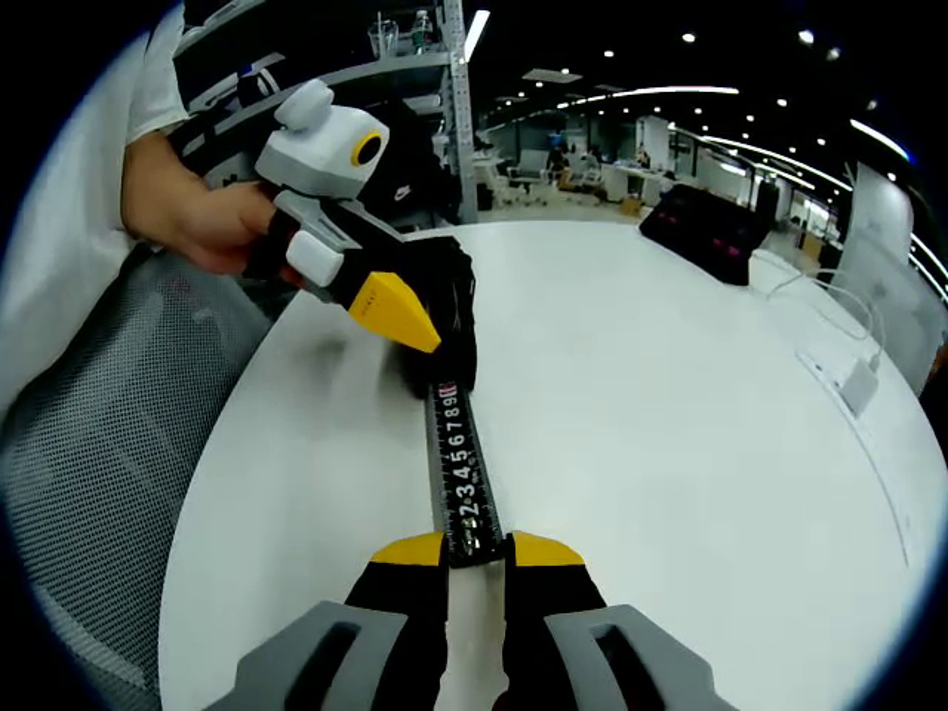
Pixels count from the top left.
Can the hand, opened 0.06 meters, get around the tape measure at (459, 473)? -> yes
